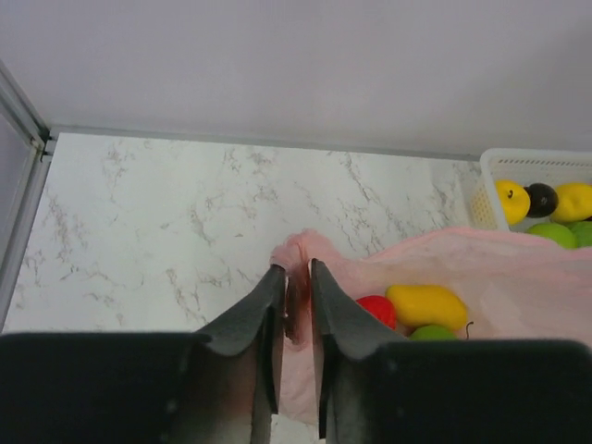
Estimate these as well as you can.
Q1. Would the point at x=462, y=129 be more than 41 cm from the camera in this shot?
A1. yep

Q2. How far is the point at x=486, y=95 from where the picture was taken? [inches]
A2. approximately 22.9 in

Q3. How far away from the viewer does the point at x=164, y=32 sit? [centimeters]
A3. approximately 45.1 cm

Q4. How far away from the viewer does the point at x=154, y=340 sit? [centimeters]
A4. approximately 3.5 cm

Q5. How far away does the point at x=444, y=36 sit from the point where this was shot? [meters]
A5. approximately 0.478 m

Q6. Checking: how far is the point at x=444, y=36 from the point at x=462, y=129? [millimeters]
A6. approximately 222 mm

